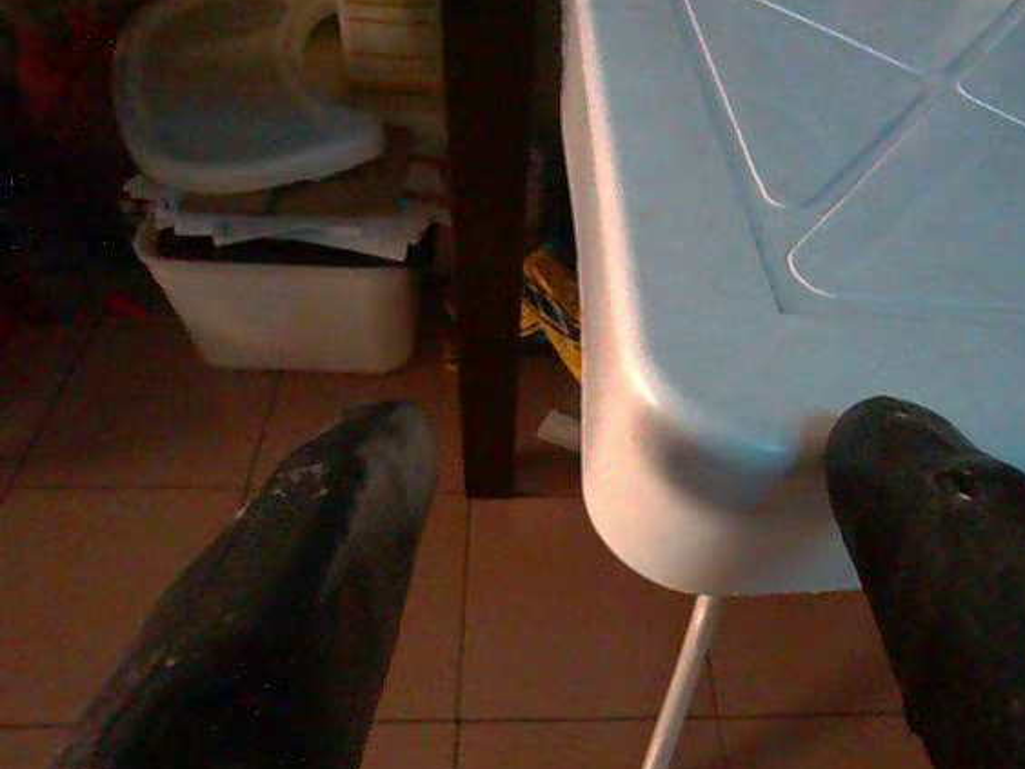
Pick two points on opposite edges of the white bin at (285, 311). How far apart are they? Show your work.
True size ~ 29.4 cm
Edge pixels: (165, 290), (415, 335)
Size in the image = sqrt((415 - 165)**2 + (335 - 290)**2) = 254 px
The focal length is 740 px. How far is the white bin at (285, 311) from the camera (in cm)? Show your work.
Depth = focal length * true size / size in the image = 740 * 29.4 / 254 = 85.7 cm
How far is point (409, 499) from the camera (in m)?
0.088
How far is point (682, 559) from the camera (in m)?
0.128
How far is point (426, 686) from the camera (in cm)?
74.8
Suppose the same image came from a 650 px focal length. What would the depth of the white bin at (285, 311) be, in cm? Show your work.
Depth = focal length * true size / size in the image = 650 * 29.4 / 254 = 75.2 cm
